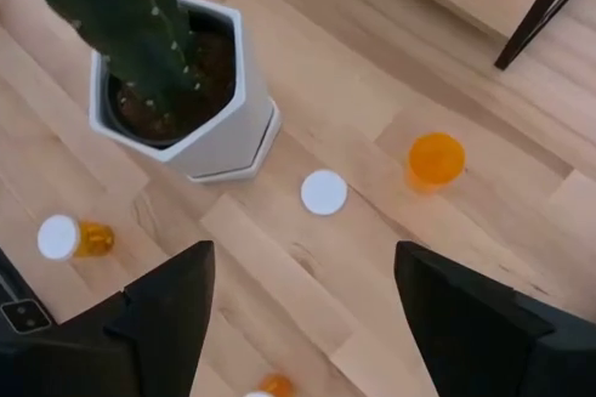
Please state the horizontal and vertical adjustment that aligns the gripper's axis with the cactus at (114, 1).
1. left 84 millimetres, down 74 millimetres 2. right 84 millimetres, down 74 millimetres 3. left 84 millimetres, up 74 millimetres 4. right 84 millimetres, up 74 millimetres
3
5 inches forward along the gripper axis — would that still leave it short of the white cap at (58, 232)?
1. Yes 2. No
1
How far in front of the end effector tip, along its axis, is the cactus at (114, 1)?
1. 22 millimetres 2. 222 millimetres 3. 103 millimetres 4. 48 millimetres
3
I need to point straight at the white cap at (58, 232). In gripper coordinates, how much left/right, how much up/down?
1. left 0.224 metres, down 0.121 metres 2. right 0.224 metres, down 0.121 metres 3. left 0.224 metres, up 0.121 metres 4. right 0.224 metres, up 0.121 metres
1
